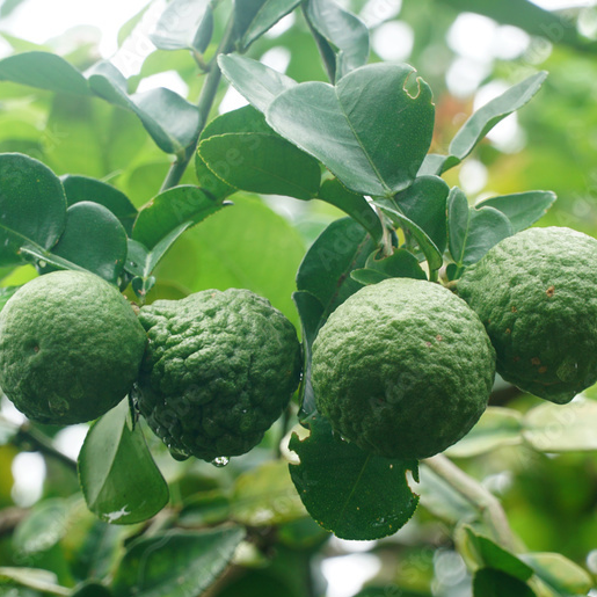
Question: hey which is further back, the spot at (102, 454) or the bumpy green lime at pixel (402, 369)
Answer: the spot at (102, 454)

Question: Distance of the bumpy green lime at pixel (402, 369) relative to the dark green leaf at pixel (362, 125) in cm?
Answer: 8.1 centimetres

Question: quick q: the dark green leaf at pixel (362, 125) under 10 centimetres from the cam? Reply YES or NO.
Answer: NO

